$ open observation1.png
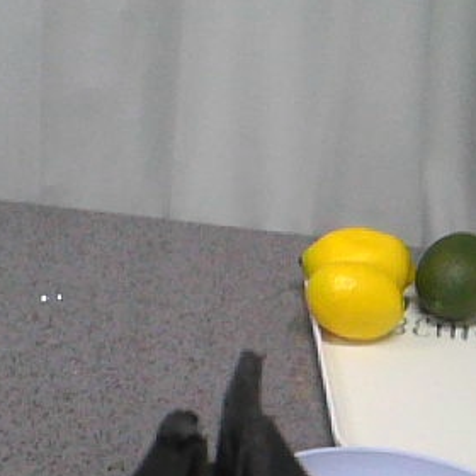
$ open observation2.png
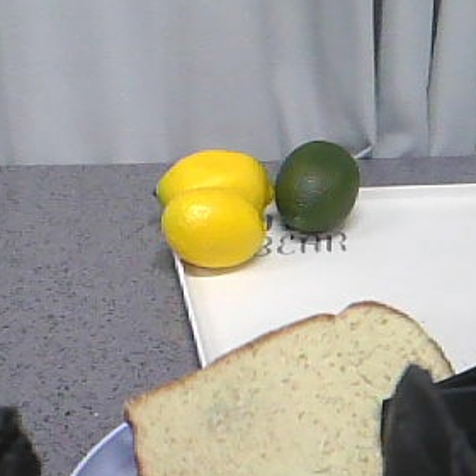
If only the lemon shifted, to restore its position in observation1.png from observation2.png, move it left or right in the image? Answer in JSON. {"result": "right"}
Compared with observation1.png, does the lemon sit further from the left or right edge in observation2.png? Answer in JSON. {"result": "right"}
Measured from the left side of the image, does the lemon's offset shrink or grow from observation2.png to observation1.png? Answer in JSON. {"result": "grow"}
